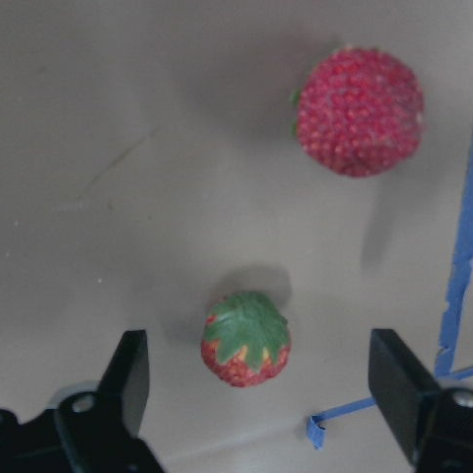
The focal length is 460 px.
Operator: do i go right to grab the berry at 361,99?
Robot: yep
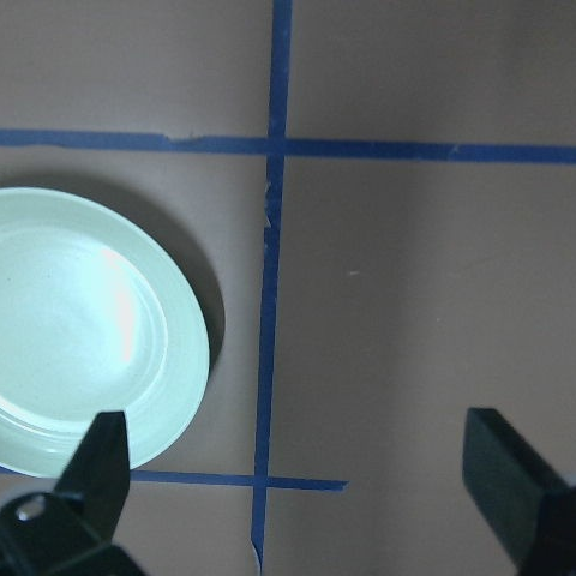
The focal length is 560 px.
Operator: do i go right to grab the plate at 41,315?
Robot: nope
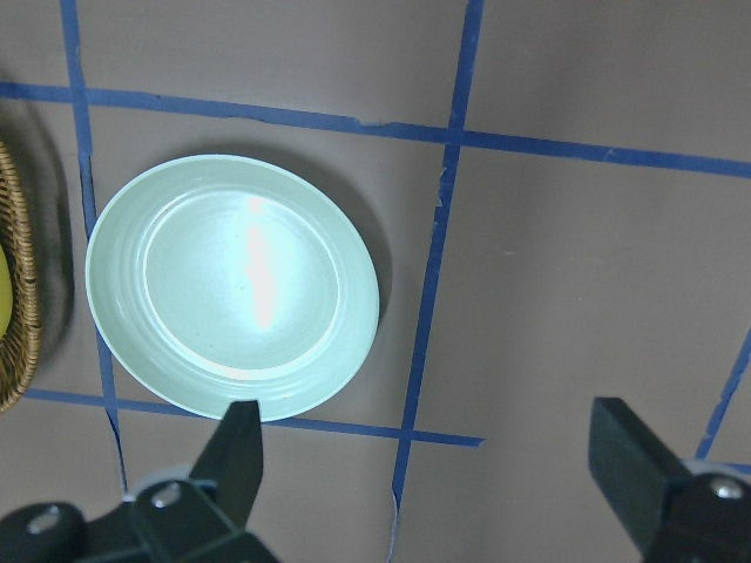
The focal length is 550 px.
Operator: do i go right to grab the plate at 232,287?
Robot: nope
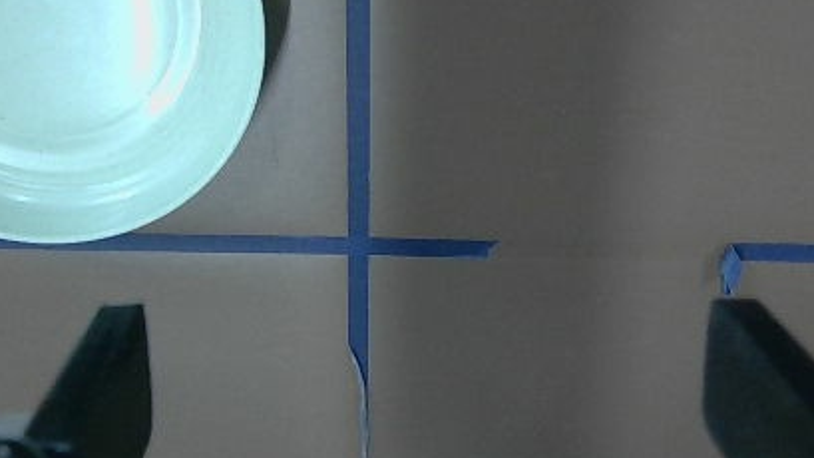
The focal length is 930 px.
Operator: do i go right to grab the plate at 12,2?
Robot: nope
